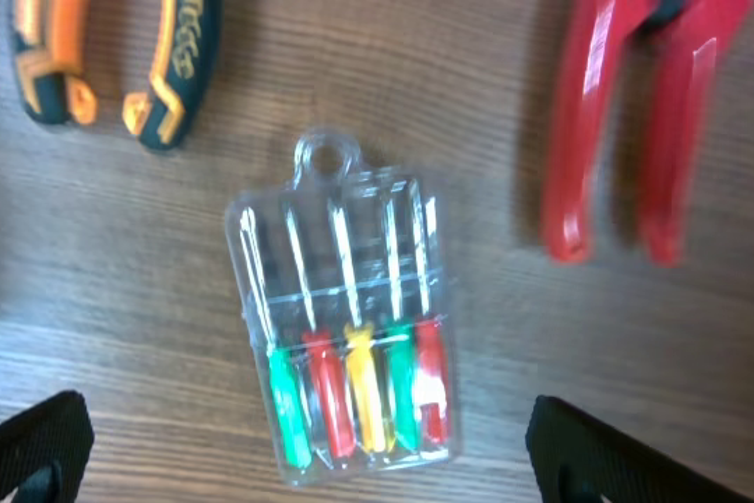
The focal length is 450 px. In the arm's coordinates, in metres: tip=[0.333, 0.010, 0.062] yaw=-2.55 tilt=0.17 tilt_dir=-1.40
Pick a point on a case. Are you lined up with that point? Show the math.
Case: pixel (334, 242)
Going straight down, the gripper lands at: (297, 286)
Error right in the image: about 0.014 m
Error up in the image: about 0.017 m
Image right, in the arm's axes = (cos(yaw), sin(yaw)) = (cos(-2.55), sin(-2.55)) = (-0.830, -0.558)
Image up, in the arm's axes = (-sin(yaw), cos(yaw)) = (0.558, -0.830)
Move = error right * image right + error up * image up = 0.014 * (-0.830, -0.558) + 0.017 * (0.558, -0.830) = (-0.002, -0.022) m
Target = tip + move = (0.333, 0.010) + (-0.002, -0.022) = (0.331, -0.012) m
Distance to move = sqrt((-0.002)^2 + (-0.022)^2) = 0.022 m
Lined up (within 0.02 m)? 0.022 >= 0.02, so no
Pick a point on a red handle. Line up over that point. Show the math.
Red handle: pixel (328, 376)
Going straight down, the gripper lands at: (297, 286)
Error right in the image: about 0.012 m
Error up in the image: about -0.037 m
Image right, in the arm's axes = (cos(yaw), sin(yaw)) = (cos(-2.55), sin(-2.55)) = (-0.830, -0.558)
Image up, in the arm's axes = (-sin(yaw), cos(yaw)) = (0.558, -0.830)
Move = error right * image right + error up * image up = 0.012 * (-0.830, -0.558) + (-0.037) * (0.558, -0.830) = (-0.031, 0.024) m
Target = tip + move = (0.333, 0.010) + (-0.031, 0.024) = (0.302, 0.034) m
Distance to move = sqrt((-0.031)^2 + 0.024^2) = 0.039 m
Lined up already (within 0.02 m)? 0.039 >= 0.02, so no
